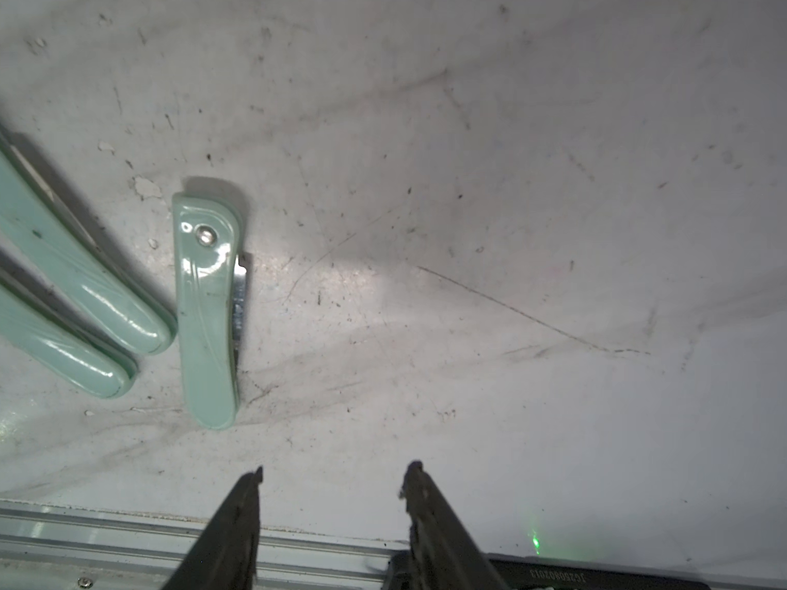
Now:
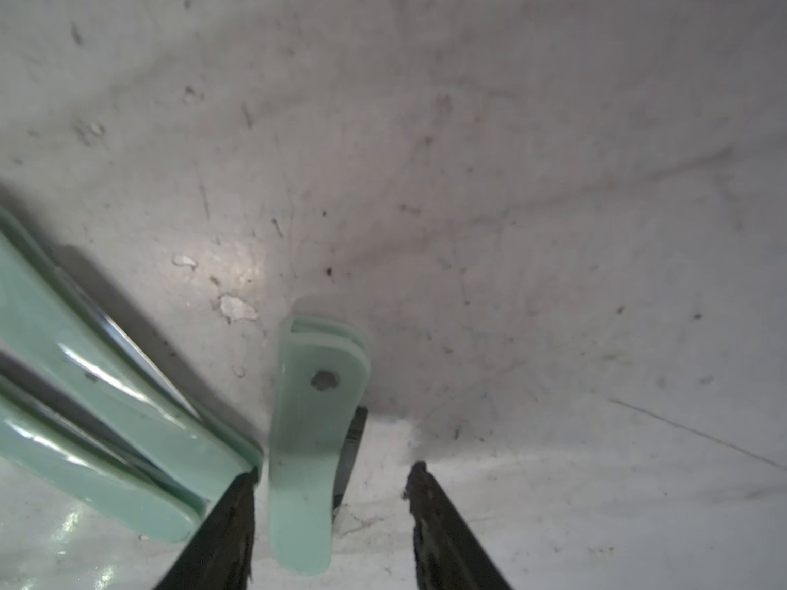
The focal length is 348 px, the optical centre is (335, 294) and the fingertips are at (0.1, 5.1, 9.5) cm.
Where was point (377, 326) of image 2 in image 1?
[248, 203]
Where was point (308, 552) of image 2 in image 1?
[214, 405]
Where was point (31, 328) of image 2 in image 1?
out of view
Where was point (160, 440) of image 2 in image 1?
[92, 296]
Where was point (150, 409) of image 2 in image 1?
[83, 264]
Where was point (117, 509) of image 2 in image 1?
[61, 367]
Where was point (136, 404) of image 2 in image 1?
[72, 258]
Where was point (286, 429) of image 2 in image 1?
[184, 281]
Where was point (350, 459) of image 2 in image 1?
[241, 320]
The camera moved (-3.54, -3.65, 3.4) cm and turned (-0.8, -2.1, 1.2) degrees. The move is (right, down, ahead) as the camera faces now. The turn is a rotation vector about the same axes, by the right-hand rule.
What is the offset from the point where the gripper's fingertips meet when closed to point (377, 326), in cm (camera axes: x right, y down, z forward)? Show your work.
Same point in image 1: (248, 203)
Lens distortion: small, but non-square pixels can throw off triangulation
Depth ≈ 8.3 cm
Right of the camera = (x − centre x) × depth ÷ focal length = (377 − 335) × 8.3 ÷ 348 = 1.0 cm
Down from the camera = (y − centre y) × depth ÷ focal length = (326 − 294) × 8.3 ÷ 348 = 0.8 cm
Offset = (right, down, depth) − fingertips = (1.0, 0.8, 8.3) − (0.1, 5.1, 9.5) = (0.9, -4.3, -1.2) cm
Is that point where the fingertips would close? no
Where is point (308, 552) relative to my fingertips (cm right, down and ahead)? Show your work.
Same point in image 1: (214, 405)
Lens distortion: small
Without the rotation = (214, 405) rotated by (0.8, 2.1, -1.2) degrees = (231, 401)
Shift in y = 401 − 552 = -151 px
Pixels from centre = 401 − 294 = 107 px
Depth = (focal length × move down − pixels from centre × move ahead) ÷ shift = (348 × (-3.65) − 107 × 3.4) ÷ (-151) = (-1270.2 − 363.8) ÷ (-151) = -1634 ÷ (-151) = 10.8 cm
Right of the camera ≈ -0.8 cm
Down from the camera ≈ 7.5 cm
Offset = (right, down, depth) − fingertips = (-0.8, 7.5, 10.8) − (0.1, 5.1, 9.5) = (-0.9, 2.4, 1.3) cm
Is that point where the fingertips would close? no
